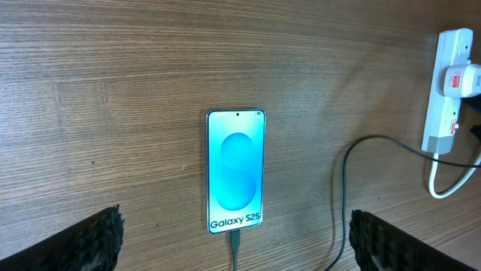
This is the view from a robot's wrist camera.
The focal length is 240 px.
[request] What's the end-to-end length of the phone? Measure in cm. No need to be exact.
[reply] ~14 centimeters.
